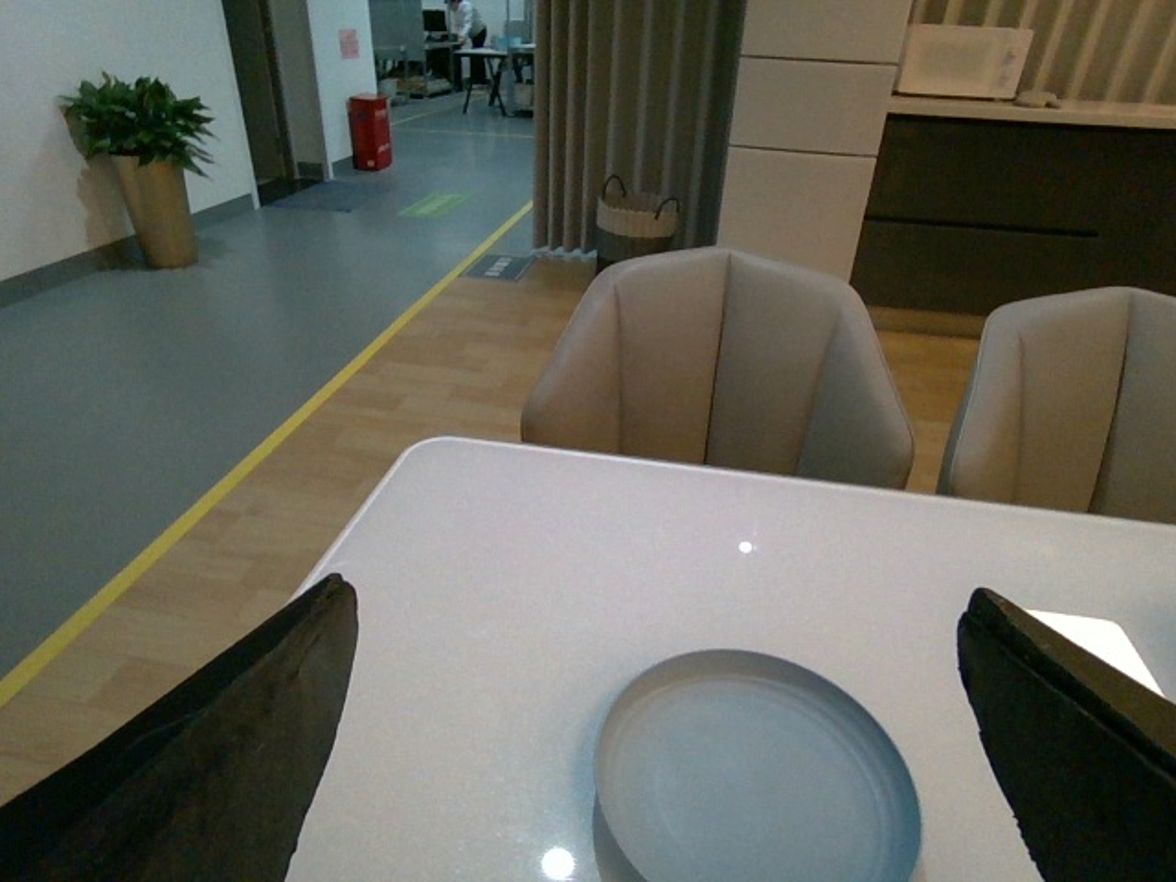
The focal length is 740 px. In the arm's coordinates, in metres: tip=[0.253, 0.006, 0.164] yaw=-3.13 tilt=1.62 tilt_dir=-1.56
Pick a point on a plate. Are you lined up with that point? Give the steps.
Plate: at (757, 774)
Spot straight below the gripper: below the image
Gap right in the image: about 0.114 m
Gap up in the image: about 0.247 m
Image right, in the arm's axes = (cos(yaw), sin(yaw)) = (cos(-3.13), sin(-3.13)) = (-1.000, -0.012)
Image up, in the arm's axes = (-sin(yaw), cos(yaw)) = (0.012, -1.000)
Move = gap right * image right + gap up * image up = 0.114 * (-1.000, -0.012) + 0.247 * (0.012, -1.000) = (-0.111, -0.248) m
Goal = tip + move = (0.253, 0.006) + (-0.111, -0.248) = (0.142, -0.242) m
Length of the move = sqrt((-0.111)^2 + (-0.248)^2) = 0.272 m
Lined up (within 0.02 m)? 0.272 >= 0.02, so no
